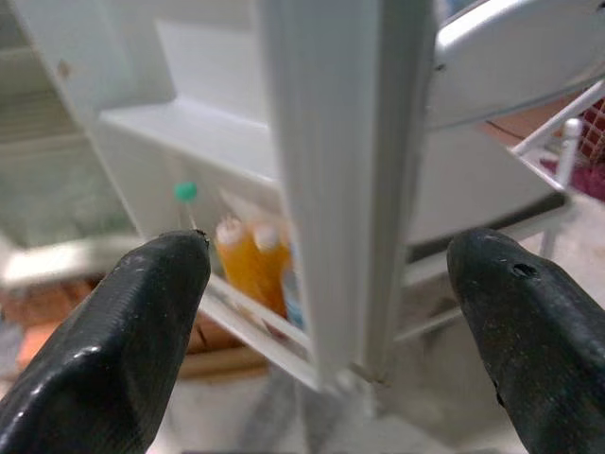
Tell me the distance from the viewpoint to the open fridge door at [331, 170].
26.9 centimeters

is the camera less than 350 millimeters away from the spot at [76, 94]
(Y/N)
N

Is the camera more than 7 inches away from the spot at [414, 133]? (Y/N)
Y

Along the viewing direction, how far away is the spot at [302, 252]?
30.4 centimeters

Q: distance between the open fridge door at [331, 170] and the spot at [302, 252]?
7.2 centimeters

